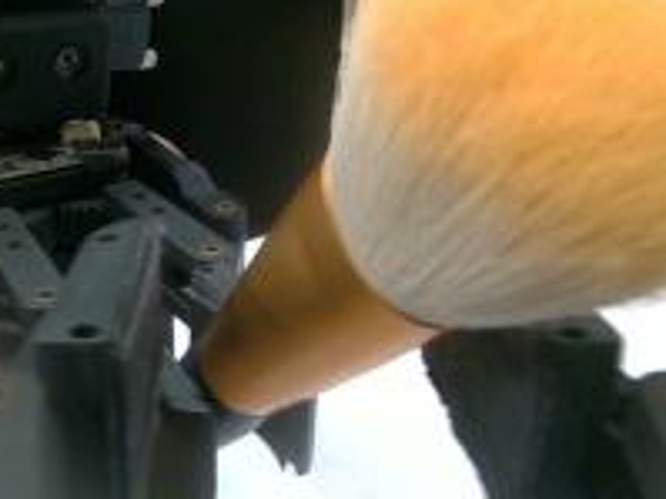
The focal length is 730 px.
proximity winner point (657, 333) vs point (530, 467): point (530, 467)
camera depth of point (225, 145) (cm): 118
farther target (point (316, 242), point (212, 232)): point (212, 232)
